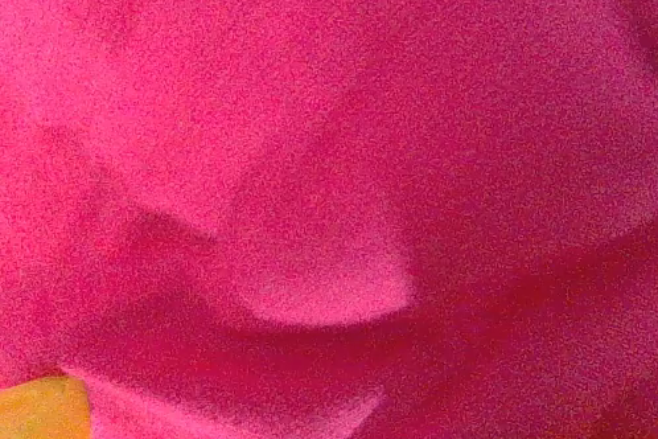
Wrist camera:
Which direction, left or right, aligns the end effector with the red cloth @ column 398, row 95?
Right
Am I supposed to move up or down in my camera frame to point at the red cloth @ column 398, row 95?
Up
What's the range from the camera to the red cloth @ column 398, row 95? Give it in centimeters.
7.2 cm
